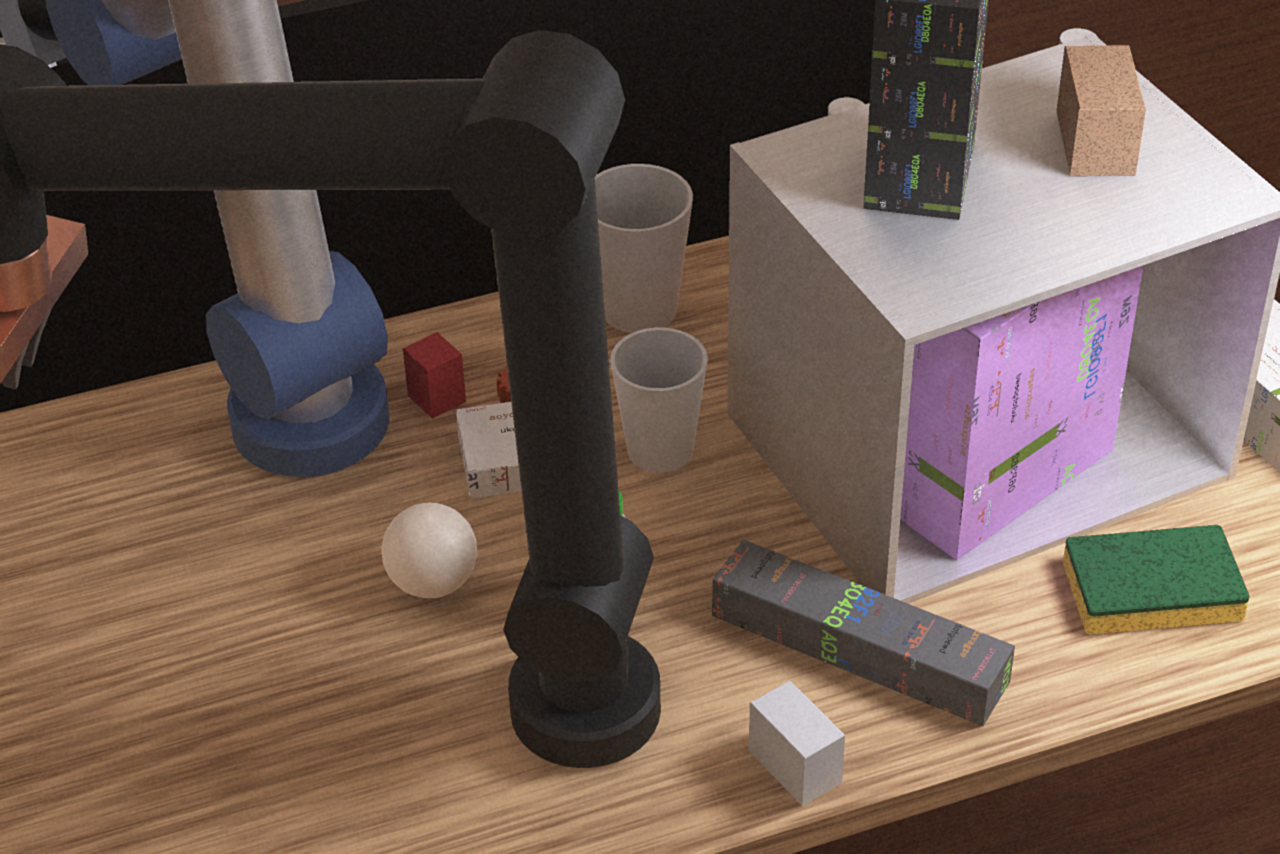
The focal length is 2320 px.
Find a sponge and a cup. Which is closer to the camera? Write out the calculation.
Sponge: at (1155, 579), depth ≈ 160.2 cm
Cup: at (646, 253), depth ≈ 177.8 cm
Depths: 160.2 < 177.8
Closer: sponge
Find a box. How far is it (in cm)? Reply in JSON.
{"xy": [1014, 410], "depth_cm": 158.6}
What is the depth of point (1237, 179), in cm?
156.4
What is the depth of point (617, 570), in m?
1.443
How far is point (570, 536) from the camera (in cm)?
140.1
